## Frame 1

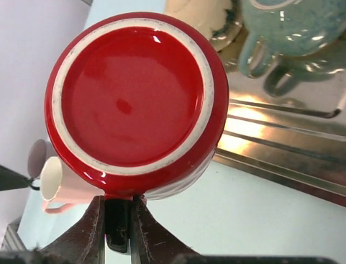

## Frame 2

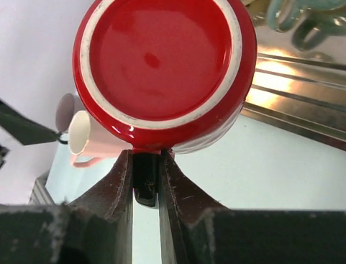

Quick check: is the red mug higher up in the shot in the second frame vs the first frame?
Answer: Yes.
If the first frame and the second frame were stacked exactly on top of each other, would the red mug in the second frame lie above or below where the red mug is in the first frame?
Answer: Above.
